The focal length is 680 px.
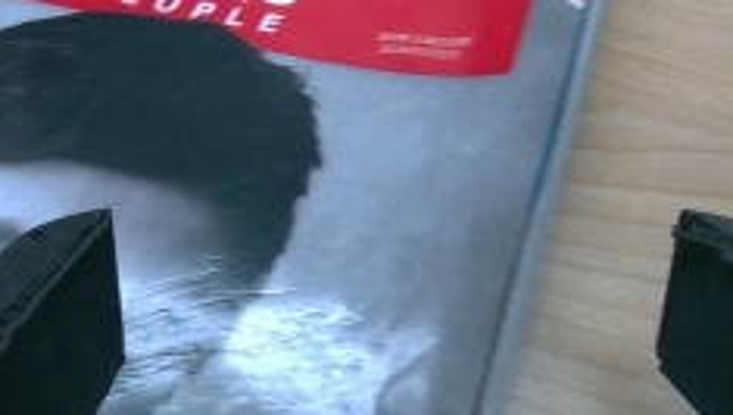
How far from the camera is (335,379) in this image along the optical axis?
0.396 feet

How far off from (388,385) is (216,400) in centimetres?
3.1

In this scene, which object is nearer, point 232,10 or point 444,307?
point 444,307

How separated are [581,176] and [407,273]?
0.041 m

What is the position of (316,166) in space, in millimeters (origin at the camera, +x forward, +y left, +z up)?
(145, 11, 9)

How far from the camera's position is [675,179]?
138 millimetres

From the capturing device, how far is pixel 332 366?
0.400ft

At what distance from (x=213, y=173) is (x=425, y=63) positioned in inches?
2.15

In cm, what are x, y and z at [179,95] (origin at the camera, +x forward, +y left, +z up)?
(15.5, 4.4, 2.6)

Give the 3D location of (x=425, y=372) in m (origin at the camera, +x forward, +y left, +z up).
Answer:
(0.120, -0.010, -0.029)

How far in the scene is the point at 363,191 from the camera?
0.141 metres

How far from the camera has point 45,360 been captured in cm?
7.2

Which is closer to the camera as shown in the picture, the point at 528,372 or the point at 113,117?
the point at 528,372

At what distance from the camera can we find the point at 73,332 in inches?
3.08

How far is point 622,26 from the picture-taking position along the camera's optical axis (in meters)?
0.160

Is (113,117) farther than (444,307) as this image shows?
Yes

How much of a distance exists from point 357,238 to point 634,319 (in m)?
0.053

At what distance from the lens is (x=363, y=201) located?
140 millimetres

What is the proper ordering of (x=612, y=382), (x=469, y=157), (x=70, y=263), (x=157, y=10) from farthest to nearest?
(x=157, y=10)
(x=469, y=157)
(x=612, y=382)
(x=70, y=263)

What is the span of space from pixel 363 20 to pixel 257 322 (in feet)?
0.266

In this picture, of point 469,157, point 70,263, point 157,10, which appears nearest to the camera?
point 70,263

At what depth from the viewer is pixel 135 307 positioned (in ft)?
0.428

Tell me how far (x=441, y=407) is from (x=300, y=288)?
34mm
